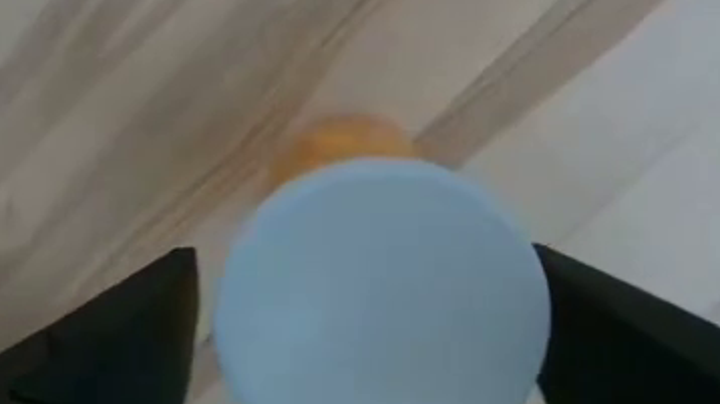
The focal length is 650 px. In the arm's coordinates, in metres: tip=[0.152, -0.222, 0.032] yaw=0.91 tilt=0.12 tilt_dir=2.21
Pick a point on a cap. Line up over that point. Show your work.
Cap: at (381, 320)
Going straight down, the gripper lands at: (356, 276)
Error right in the picture ≈ 0.000 m
Error up in the picture ≈ 0.003 m
Picture right, in the arm's axes = (cos(yaw), sin(yaw)) = (cos(0.91), sin(0.91)) = (0.614, 0.790)
Picture up, in the arm's axes = (-sin(yaw), cos(yaw)) = (-0.790, 0.614)
Move = error right × picture right + error up × picture up = 0.000 × (0.614, 0.790) + 0.003 × (-0.790, 0.614) = (-0.002, 0.002) m
Goal = tip + move = (0.152, -0.222) + (-0.002, 0.002) = (0.150, -0.220) m
Distance to move = √((-0.002)² + 0.002²) = 0.003 m
Lined up to begin with (within 0.02 m)? 0.003 < 0.02, so yes
